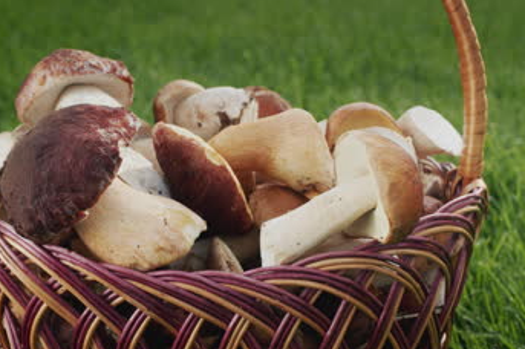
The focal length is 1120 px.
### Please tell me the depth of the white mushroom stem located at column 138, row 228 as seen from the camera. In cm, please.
roughly 73.2 centimetres

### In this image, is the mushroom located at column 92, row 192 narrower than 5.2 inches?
yes

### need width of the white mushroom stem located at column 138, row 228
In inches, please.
roughly 2.0 inches

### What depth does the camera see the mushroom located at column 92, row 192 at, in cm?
roughly 71.2 centimetres

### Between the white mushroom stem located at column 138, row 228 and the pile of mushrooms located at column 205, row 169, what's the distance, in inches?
roughly 2.6 inches

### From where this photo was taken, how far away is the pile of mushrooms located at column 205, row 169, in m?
roughly 0.762 metres

